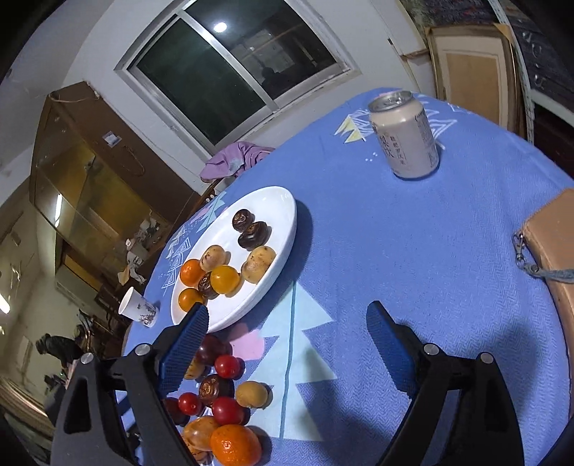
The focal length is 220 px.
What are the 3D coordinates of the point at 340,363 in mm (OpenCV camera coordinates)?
(40, 92, 149)

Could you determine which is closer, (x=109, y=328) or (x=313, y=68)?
(x=313, y=68)

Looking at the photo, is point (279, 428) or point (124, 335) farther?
point (124, 335)

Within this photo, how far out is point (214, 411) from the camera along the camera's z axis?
0.150 metres

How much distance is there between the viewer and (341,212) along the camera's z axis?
25.9cm

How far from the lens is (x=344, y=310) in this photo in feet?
0.586

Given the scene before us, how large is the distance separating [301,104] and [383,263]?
4.177ft

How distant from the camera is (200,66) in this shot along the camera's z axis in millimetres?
1007

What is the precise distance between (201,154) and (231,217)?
1.231 meters

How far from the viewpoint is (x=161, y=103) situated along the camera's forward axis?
43.93 inches

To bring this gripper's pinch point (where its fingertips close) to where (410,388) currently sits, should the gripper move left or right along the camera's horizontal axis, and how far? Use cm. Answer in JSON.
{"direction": "right", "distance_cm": 4.3}

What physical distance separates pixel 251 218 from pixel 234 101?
1273 millimetres

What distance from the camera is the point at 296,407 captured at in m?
0.143

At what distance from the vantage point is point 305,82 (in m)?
1.100

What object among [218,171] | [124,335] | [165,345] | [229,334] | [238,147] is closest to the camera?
[165,345]

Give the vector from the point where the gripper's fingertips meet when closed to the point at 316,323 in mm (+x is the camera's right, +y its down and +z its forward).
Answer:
(24, 34, 59)

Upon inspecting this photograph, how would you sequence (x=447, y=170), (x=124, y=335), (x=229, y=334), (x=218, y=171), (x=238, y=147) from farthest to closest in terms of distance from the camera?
(x=124, y=335) → (x=218, y=171) → (x=238, y=147) → (x=229, y=334) → (x=447, y=170)

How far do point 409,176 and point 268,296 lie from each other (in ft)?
0.692

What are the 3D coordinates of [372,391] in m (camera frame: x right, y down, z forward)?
(0.058, 0.103, 0.120)

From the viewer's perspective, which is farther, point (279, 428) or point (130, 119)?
point (130, 119)

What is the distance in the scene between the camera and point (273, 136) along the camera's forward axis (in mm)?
1274

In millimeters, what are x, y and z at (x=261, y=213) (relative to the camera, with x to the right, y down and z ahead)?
(-44, -52, 362)

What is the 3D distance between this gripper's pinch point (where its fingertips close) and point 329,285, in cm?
8.5

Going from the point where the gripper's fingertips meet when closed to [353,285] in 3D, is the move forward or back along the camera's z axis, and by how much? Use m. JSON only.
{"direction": "forward", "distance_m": 0.060}

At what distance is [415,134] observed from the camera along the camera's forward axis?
171mm

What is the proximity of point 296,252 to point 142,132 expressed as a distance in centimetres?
156.5

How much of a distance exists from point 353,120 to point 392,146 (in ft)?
0.771
